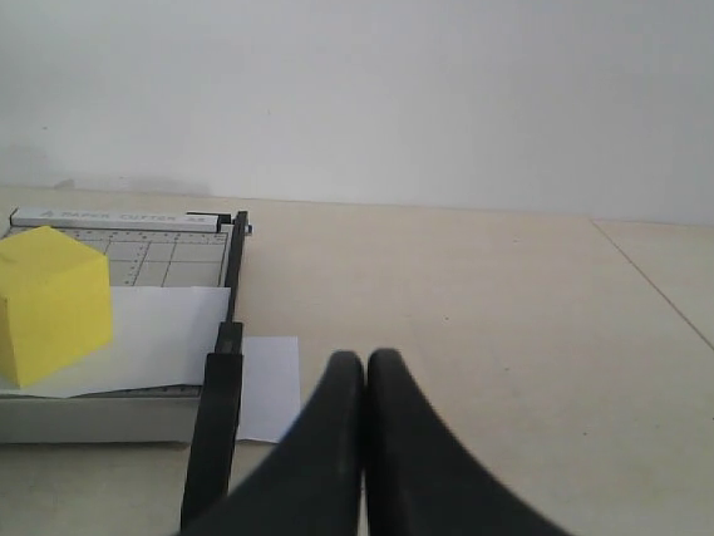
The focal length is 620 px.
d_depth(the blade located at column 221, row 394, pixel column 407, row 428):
24.1 centimetres
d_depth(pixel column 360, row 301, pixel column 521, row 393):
7.8 centimetres
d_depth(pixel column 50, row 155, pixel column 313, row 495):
57.3 centimetres
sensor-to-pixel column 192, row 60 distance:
60.1 centimetres
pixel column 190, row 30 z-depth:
58.6 centimetres
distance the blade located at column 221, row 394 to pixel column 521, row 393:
22.5 centimetres
